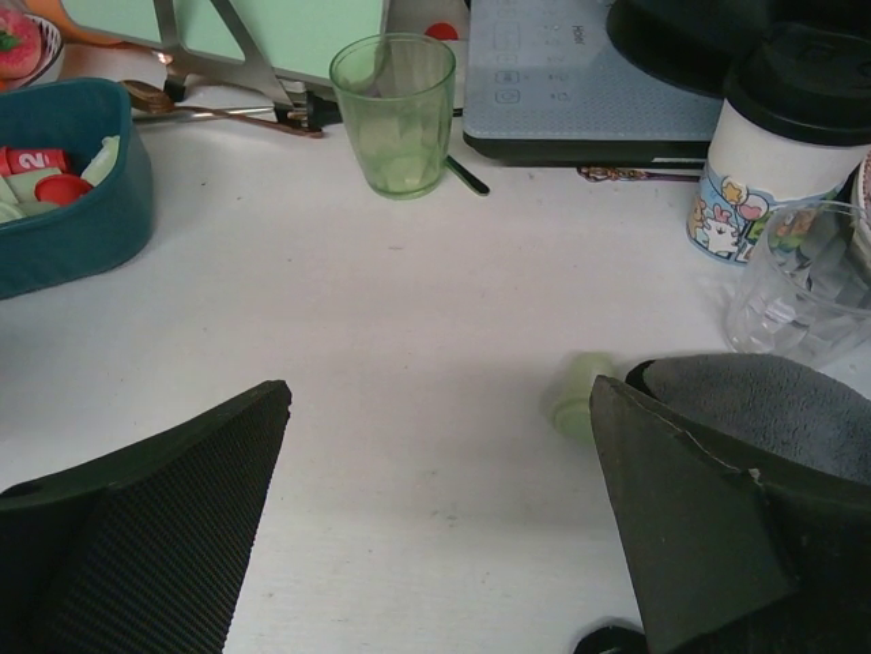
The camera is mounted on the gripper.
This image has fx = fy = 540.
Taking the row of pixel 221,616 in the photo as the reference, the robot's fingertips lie above it.
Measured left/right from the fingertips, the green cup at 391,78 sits 30 millimetres to the left.
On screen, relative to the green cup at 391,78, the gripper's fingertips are lower.
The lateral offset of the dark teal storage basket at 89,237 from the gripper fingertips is 219 millimetres to the left.
